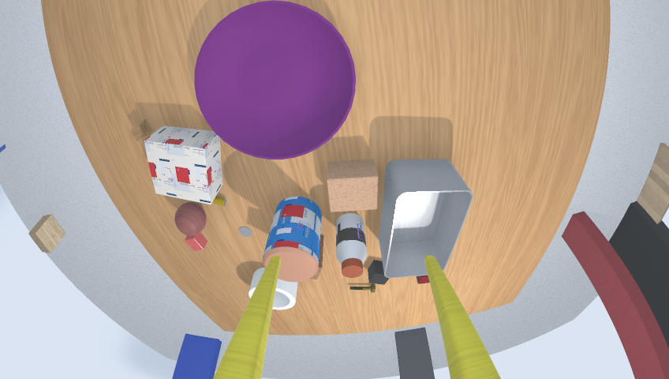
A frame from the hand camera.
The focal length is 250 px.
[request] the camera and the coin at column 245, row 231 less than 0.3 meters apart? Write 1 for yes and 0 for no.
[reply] 0
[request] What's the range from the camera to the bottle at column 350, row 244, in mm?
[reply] Around 345 millimeters.
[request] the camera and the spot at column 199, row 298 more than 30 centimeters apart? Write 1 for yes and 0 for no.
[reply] 1
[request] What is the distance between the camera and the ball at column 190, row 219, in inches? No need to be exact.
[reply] It's about 14 inches away.
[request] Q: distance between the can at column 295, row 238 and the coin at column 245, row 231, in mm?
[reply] Somewhere around 163 millimeters.
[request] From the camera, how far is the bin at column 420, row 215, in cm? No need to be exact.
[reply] The bin at column 420, row 215 sits about 40 centimeters away.
